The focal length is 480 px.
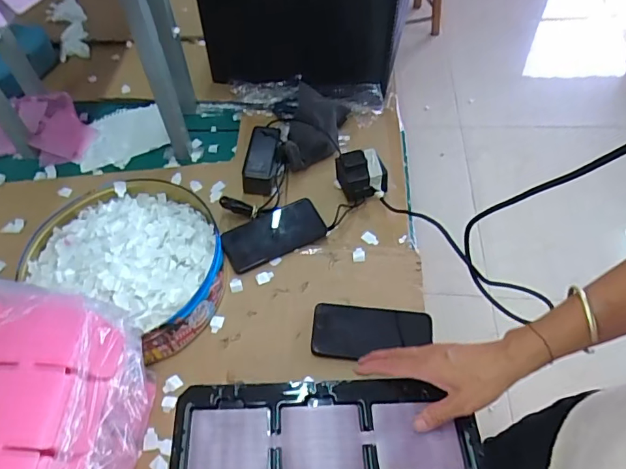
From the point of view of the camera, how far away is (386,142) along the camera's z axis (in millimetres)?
941

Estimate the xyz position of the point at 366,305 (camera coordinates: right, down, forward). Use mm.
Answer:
(78, 105, 713)

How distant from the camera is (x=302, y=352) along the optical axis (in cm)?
67.9

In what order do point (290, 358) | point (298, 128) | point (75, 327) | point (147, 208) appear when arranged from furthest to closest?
1. point (298, 128)
2. point (147, 208)
3. point (290, 358)
4. point (75, 327)

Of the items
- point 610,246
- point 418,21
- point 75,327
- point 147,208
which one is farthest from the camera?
point 418,21

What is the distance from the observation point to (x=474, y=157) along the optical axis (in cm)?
190.6

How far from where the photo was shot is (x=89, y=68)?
1099 mm

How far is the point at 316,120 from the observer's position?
856 millimetres

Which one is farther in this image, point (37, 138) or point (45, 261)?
point (37, 138)

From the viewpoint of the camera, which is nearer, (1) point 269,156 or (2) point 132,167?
(1) point 269,156

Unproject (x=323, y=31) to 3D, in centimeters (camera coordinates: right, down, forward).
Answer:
(2.0, -43.0, 101.2)

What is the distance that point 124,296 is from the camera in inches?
26.52

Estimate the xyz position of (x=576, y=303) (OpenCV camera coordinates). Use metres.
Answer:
(0.258, 0.068, 0.493)

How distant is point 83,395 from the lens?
475 mm

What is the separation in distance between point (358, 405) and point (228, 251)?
1.058 ft

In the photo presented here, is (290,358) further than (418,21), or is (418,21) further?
(418,21)

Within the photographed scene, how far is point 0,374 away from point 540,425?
626mm

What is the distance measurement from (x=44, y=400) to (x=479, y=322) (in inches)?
51.37

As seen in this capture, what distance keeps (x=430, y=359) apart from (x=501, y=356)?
7.3 cm

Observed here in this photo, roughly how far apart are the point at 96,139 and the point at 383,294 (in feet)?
2.158

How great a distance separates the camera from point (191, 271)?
27.75 inches

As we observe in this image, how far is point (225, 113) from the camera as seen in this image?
38.91 inches

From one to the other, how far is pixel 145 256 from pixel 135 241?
0.031 meters
